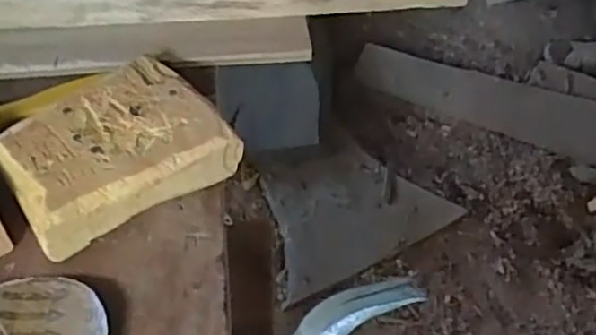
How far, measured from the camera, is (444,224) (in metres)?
1.293

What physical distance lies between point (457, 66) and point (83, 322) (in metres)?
1.355

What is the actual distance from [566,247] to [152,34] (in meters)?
1.009

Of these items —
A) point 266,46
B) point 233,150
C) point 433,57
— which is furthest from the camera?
point 433,57

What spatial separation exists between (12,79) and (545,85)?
4.211 feet

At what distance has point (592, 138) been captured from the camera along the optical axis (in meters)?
1.409

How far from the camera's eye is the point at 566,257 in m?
1.258

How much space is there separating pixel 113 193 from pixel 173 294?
6.9 cm

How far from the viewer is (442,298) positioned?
3.993 feet

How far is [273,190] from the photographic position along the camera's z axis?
1.362 meters

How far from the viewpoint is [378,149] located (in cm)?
141.6

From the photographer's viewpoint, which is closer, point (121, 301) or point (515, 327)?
point (121, 301)

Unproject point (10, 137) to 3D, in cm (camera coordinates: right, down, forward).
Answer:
(-17.9, -1.9, 40.1)

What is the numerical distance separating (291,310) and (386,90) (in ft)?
1.821

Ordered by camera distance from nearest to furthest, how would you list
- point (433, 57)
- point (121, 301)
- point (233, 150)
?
point (121, 301) < point (233, 150) < point (433, 57)

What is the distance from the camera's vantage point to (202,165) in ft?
1.360

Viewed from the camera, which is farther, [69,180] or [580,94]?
[580,94]

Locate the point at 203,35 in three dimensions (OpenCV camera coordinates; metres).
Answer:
(-0.076, -0.106, 0.521)

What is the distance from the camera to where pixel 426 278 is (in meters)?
1.233

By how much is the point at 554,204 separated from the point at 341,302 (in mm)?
1113

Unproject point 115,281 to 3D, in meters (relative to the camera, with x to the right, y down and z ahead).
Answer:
(-0.108, 0.068, 0.387)

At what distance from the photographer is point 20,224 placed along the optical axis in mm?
398

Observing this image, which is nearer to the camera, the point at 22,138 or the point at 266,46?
the point at 22,138
